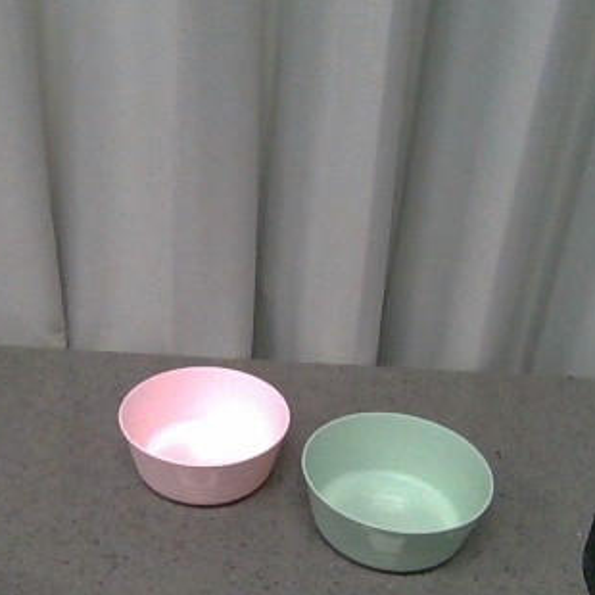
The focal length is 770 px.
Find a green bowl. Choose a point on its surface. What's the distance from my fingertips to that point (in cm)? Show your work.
Where the fingertips would meet: pixel (253, 532), depth ≈ 10.0 cm
Green bowl: pixel (398, 486), depth ≈ 53.3 cm
Ahead = object depth - fingertip depth = 53.3 - 10.0 = 43.3 cm
Right of the fingertips ≈ 13.5 cm
Down from the fingertips ≈ 6.6 cm
Straight-line distance = sqrt(ahead^2 + right^2 + down^2) = sqrt(43.3^2 + 13.5^2 + 6.6^2) = 45.8 cm
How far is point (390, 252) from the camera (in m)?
0.658
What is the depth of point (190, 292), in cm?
66.7
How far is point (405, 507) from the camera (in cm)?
51.7
